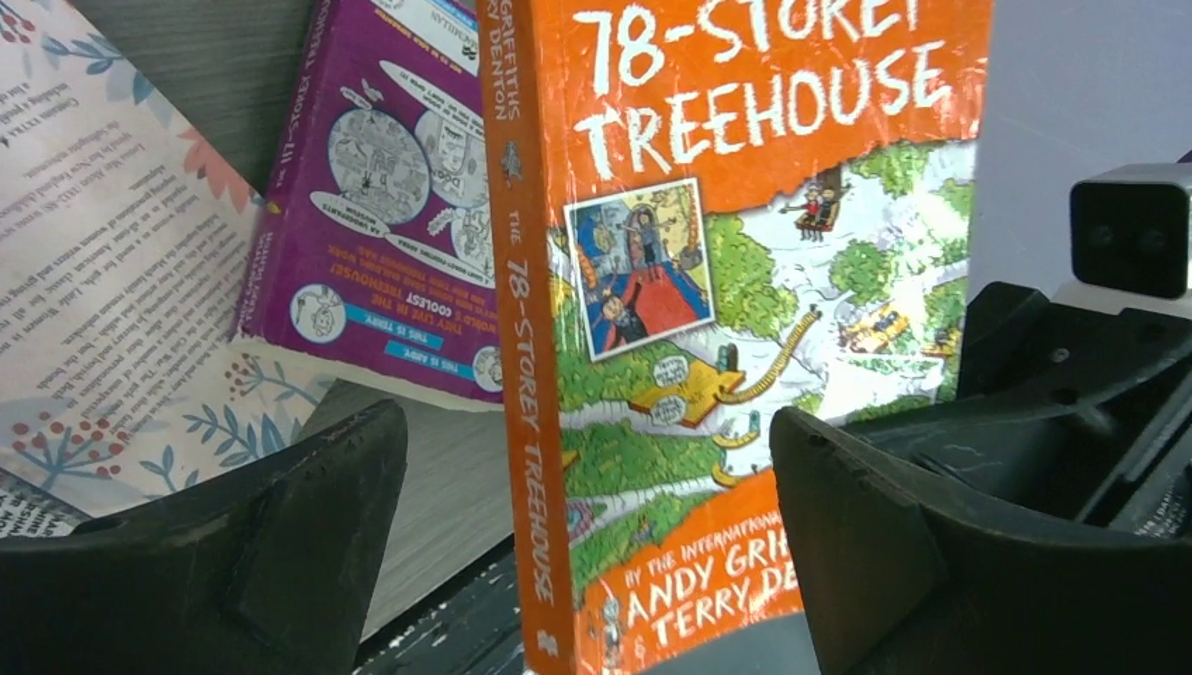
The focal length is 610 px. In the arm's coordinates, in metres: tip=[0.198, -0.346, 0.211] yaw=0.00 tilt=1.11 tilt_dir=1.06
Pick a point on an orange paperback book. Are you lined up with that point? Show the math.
Orange paperback book: at (734, 137)
Spot straight below the gripper: (585, 413)
Gap right in the image ≈ 0.026 m
Gap up in the image ≈ 0.068 m
Image right, in the arm's axes = (cos(yaw), sin(yaw)) = (cos(0.00), sin(0.00)) = (1.000, 0.000)
Image up, in the arm's axes = (-sin(yaw), cos(yaw)) = (0.000, 1.000)
Move = gap right × image right + gap up × image up = 0.026 × (1.000, 0.000) + 0.068 × (0.000, 1.000) = (0.026, 0.068) m
New position = tip + move = (0.198, -0.346) + (0.026, 0.068) = (0.224, -0.278) m
Length of the move = √(0.026² + 0.068²) = 0.073 m
Lined up (within 0.02 m)? 0.073 ≥ 0.02, so no
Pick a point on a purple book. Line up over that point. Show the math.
Purple book: at (370, 296)
Spot straight below the gripper: (585, 413)
Gap right in the image ≈ 0.007 m (measured parallel to the ground, though from here the point appears left of the landing spot)
Gap up in the image ≈ 0.039 m
Image right, in the arm's axes = (cos(yaw), sin(yaw)) = (cos(0.00), sin(0.00)) = (1.000, 0.000)
Image up, in the arm's axes = (-sin(yaw), cos(yaw)) = (0.000, 1.000)
Move = gap right × image right + gap up × image up = 0.007 × (1.000, 0.000) + 0.039 × (0.000, 1.000) = (0.007, 0.039) m
New position = tip + move = (0.198, -0.346) + (0.007, 0.039) = (0.205, -0.307) m
Length of the move = √(0.007² + 0.039²) = 0.040 m
Already lined up (within 0.02 m)? 0.040 ≥ 0.02, so no
